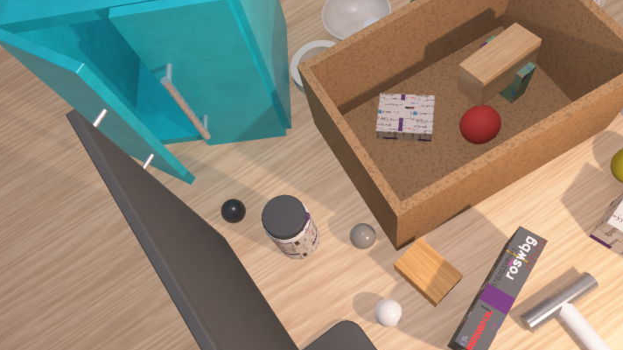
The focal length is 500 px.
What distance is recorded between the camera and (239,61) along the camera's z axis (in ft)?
2.146

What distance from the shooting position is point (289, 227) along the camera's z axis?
0.655m

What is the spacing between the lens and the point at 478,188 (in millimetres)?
675

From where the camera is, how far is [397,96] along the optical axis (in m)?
0.811

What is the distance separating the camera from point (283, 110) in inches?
31.51

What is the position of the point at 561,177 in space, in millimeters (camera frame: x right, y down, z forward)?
(380, 3, 749)

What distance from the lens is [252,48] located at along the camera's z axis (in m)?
0.654

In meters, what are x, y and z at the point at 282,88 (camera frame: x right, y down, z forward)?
(-0.047, -0.139, 0.802)

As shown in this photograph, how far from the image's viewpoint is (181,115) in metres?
0.881

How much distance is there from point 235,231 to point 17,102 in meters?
0.534

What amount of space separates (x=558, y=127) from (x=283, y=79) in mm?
422

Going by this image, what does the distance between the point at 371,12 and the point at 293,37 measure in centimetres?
15.0

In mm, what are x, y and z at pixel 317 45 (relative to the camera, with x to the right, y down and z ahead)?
(10, -230, 885)

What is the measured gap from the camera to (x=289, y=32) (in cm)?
93.6

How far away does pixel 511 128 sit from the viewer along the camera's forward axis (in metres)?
0.790

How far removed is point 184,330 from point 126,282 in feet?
0.426
